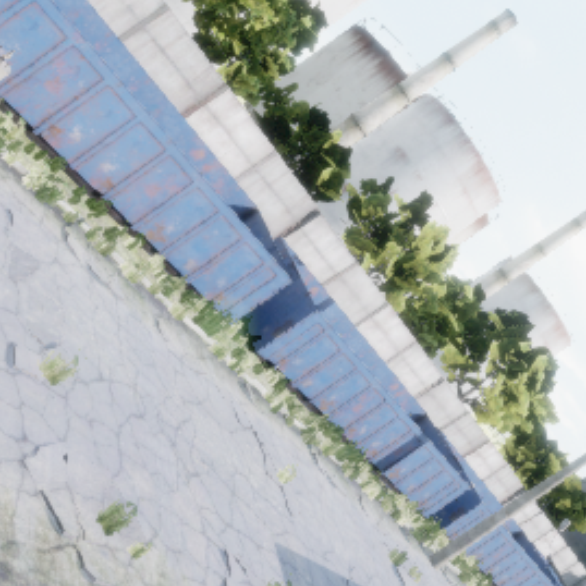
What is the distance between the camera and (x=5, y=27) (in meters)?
14.3

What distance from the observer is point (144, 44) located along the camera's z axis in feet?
71.2

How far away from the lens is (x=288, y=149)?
2795cm

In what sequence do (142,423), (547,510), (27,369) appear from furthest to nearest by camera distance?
(547,510), (142,423), (27,369)

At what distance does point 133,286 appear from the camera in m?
15.5

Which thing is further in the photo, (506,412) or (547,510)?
(547,510)

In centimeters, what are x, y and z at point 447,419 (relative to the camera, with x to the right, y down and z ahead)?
(804, 646, 3474)

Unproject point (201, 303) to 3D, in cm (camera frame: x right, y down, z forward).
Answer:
(-216, 28, 1798)

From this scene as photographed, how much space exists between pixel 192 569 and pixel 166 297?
7581 mm

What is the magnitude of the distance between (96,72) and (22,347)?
741 cm

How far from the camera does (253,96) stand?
32179 millimetres

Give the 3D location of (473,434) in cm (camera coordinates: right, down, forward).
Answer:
(973, 752, 3592)

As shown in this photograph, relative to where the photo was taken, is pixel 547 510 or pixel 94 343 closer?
pixel 94 343

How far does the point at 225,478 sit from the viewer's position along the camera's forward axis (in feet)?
43.1

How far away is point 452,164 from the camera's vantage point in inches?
2462

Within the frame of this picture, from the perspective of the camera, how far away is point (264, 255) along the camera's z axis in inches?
729

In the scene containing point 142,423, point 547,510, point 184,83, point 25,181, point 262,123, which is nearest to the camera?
point 142,423

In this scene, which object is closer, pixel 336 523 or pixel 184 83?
pixel 336 523

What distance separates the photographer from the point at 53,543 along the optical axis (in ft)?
26.3

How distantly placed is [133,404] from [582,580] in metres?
48.2

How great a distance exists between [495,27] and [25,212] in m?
53.8

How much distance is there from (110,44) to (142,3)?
2851 millimetres

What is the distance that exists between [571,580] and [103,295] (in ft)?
155
